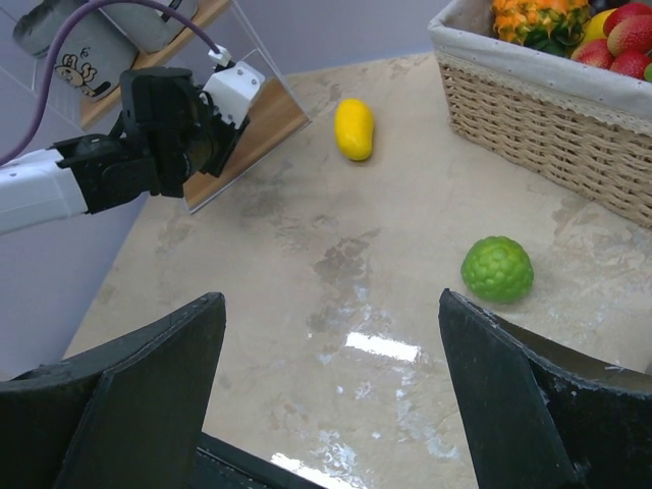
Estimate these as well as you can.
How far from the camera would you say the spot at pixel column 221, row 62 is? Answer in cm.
The depth is 47.1cm.
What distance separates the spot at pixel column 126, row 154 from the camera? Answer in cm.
Looks like 39.4cm.
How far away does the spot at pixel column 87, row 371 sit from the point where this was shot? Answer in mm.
It's about 74mm away.
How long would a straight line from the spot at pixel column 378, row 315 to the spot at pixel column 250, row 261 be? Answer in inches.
Roughly 9.9in.
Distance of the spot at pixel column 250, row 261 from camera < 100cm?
yep
